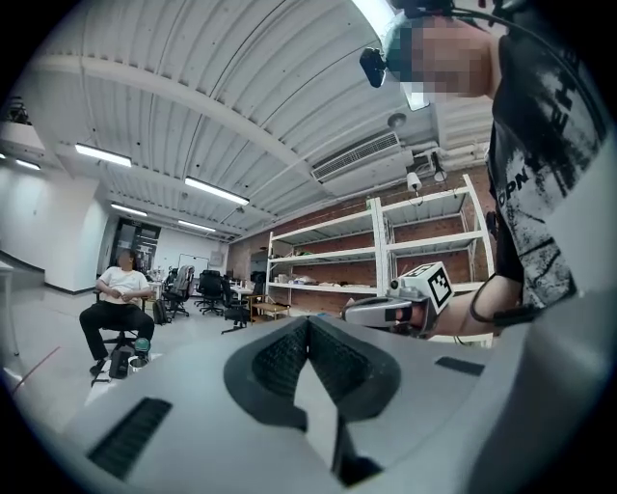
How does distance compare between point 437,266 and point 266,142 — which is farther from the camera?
point 266,142

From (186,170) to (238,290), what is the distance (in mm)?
2933

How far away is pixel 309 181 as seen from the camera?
104.62 inches

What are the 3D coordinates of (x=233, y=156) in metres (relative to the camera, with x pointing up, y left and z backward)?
(1.429, 1.172, -1.975)

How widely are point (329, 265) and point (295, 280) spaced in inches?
25.86

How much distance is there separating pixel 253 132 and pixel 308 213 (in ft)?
6.51

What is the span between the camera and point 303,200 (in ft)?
10.91

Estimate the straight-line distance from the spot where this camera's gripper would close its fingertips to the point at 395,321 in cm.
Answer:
15.2

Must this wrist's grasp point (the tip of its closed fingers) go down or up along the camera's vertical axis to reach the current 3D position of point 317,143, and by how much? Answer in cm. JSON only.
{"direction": "up", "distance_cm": 148.7}

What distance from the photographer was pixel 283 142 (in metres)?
1.77

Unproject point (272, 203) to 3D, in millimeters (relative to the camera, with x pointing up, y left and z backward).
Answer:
(1063, 860, -3475)

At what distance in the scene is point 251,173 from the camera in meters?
2.38

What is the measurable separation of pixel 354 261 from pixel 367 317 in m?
2.15

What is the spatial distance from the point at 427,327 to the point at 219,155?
9.298 ft

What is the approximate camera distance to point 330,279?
2451 mm

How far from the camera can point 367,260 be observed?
2091mm

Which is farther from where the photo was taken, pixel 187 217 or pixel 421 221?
pixel 187 217

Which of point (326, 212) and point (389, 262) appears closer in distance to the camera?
point (389, 262)

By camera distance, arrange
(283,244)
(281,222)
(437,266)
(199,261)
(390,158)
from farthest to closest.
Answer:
(199,261), (281,222), (283,244), (390,158), (437,266)

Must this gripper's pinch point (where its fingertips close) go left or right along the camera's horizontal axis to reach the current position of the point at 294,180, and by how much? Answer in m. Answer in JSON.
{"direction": "left", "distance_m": 0.249}

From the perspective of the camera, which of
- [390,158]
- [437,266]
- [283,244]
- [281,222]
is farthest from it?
[281,222]

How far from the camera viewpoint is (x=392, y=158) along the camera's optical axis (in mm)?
1527

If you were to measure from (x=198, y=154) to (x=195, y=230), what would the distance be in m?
4.04

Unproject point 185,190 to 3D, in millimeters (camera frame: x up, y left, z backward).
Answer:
(1187, 2597, -2472)

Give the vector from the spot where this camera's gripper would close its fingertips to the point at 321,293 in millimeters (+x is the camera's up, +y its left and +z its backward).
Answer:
(-805, -250, -2417)

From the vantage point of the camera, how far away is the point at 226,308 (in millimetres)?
3791

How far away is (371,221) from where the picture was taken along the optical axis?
1791mm
